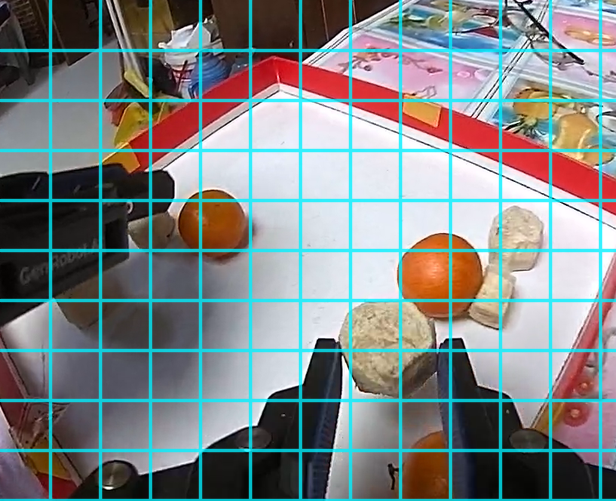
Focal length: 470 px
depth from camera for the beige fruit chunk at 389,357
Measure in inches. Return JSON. {"result_in": 4.6}
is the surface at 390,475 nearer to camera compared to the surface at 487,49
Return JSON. {"result": true}
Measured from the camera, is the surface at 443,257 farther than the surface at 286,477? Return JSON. {"result": true}
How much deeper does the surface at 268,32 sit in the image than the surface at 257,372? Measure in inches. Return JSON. {"result_in": 47.5}
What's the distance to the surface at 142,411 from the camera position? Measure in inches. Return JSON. {"result_in": 6.7}
